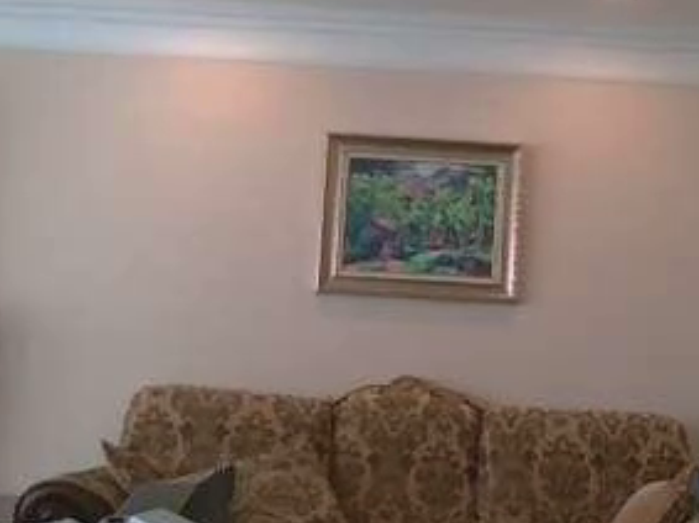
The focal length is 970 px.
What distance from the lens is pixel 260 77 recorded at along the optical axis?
401.8cm

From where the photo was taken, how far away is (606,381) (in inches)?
148.21

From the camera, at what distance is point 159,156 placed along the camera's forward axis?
3.986 m

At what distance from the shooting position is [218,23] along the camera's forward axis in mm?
4040

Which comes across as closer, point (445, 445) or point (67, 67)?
point (445, 445)

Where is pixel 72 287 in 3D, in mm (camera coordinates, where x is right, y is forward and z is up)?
(-1091, 3923, -102)

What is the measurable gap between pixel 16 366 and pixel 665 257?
8.570ft

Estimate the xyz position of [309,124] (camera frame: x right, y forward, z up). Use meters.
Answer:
(-0.156, 3.977, 0.561)

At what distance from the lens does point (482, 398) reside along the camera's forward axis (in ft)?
12.400

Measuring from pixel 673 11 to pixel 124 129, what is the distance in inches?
88.64

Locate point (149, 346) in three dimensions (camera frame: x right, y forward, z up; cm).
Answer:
(-78.1, 387.3, -33.5)

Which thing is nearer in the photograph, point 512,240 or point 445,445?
point 445,445

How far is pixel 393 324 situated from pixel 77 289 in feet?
4.138

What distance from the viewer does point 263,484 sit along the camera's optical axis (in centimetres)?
325.5

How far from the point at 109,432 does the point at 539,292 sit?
177.2cm

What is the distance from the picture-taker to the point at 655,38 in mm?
3941

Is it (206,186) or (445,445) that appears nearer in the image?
(445,445)

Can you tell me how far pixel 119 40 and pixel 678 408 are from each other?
271.1 centimetres

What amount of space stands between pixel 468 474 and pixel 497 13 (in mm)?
1848

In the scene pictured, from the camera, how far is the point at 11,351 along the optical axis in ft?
12.781

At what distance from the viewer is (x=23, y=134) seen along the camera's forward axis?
402.7 centimetres
